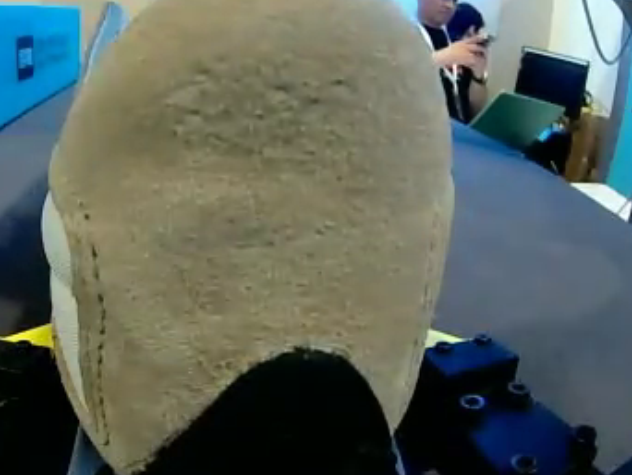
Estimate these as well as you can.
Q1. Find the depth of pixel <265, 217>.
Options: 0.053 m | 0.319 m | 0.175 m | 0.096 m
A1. 0.053 m

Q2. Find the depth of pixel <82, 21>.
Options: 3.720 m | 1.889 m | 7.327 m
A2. 1.889 m

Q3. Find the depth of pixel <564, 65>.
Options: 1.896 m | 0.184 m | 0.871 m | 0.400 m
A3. 1.896 m

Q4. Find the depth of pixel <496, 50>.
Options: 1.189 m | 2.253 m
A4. 2.253 m

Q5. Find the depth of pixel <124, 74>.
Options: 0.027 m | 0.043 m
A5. 0.043 m

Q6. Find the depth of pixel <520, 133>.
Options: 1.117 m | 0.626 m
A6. 1.117 m

